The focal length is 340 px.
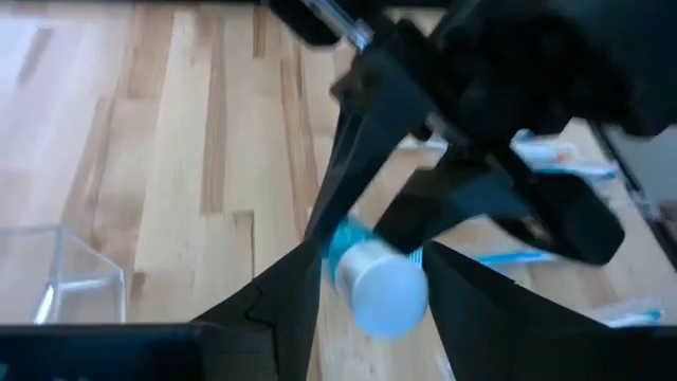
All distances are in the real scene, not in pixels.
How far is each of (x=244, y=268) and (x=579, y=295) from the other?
26.6cm

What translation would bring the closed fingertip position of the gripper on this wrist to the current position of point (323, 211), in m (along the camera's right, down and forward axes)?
(-0.017, -0.013, 0.017)

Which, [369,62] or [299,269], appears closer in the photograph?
[299,269]

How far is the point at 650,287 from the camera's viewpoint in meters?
0.284

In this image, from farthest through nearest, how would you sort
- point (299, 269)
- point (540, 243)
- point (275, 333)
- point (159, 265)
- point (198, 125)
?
point (198, 125)
point (159, 265)
point (540, 243)
point (299, 269)
point (275, 333)

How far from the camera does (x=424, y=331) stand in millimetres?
248

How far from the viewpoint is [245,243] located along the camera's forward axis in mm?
263

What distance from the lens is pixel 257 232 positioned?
269 millimetres

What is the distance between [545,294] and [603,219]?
15.9 centimetres

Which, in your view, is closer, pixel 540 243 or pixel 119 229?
pixel 540 243

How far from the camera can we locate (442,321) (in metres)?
0.090

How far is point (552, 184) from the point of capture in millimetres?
142

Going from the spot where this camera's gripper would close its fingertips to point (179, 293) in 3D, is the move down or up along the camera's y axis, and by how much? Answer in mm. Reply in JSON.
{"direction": "down", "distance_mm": 51}

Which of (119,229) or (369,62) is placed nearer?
(369,62)

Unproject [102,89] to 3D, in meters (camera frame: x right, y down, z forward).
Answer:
(-0.224, -0.098, 0.317)

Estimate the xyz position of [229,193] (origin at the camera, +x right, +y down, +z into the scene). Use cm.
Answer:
(-9.3, -0.1, 28.2)

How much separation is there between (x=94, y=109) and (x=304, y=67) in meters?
0.199

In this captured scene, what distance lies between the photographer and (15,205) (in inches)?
10.10

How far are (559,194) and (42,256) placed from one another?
32.2 centimetres

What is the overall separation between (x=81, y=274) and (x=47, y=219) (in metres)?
0.056

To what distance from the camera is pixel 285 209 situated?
28.1cm

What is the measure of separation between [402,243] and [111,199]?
0.803ft

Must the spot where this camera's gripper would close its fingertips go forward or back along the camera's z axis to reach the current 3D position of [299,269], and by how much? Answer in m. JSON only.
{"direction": "back", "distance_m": 0.027}

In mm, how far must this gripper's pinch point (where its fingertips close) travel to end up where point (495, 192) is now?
56

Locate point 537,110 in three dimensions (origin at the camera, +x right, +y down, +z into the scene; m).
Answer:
(0.072, -0.031, 0.125)

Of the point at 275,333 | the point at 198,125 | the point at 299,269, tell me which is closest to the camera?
the point at 275,333

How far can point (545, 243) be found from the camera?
158 mm
